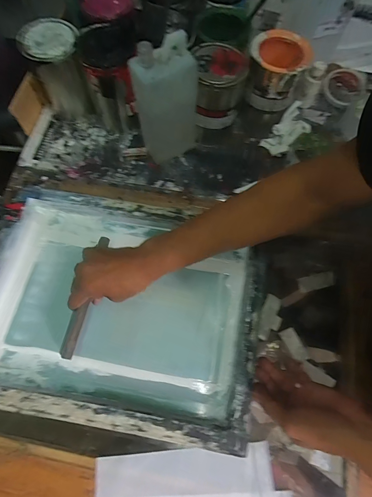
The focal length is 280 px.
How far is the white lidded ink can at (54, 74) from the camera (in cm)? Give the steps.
Endpoints: (47, 17), (68, 119)
Actual span ~ 21.0 cm
Span in the image = sqrt((68 - 47)**2 + (119 - 17)**2) = 104 px
Distance from the camera = focal length * actual span / span in the image = 280 * 21.0 / 104 = 56.5 cm
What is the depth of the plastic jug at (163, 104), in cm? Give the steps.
Endpoints: (145, 42), (166, 161)
Actual span ~ 21.5 cm
Span in the image = sqrt((166 - 145)**2 + (161 - 42)**2) = 121 px
Distance from the camera = focal length * actual span / span in the image = 280 * 21.5 / 121 = 49.8 cm
